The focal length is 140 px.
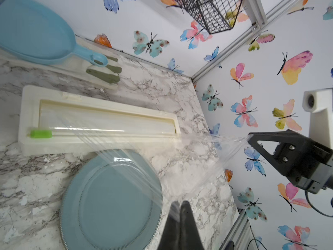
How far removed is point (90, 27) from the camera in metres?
0.443

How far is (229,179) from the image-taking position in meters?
0.754

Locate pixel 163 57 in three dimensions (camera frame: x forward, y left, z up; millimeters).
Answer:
(640, 12, 286)

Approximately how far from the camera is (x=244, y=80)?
67.6 cm

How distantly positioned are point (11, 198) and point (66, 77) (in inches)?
9.88

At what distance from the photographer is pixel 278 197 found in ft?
1.942

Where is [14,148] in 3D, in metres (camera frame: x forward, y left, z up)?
(0.260, 0.259, -0.038)

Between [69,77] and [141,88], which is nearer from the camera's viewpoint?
[69,77]

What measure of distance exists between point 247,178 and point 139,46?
2.499ft

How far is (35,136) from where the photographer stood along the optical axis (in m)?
0.223

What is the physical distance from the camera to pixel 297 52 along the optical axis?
530 millimetres

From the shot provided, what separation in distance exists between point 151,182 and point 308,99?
382mm

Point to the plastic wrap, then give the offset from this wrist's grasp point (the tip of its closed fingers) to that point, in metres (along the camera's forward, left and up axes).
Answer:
[139, 155], offset (0.305, 0.079, -0.030)

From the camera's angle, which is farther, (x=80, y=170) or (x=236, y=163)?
(x=236, y=163)

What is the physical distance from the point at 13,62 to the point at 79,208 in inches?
11.76

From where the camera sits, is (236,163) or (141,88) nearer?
(141,88)

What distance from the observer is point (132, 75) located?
51.6 cm

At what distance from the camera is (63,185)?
0.285 m
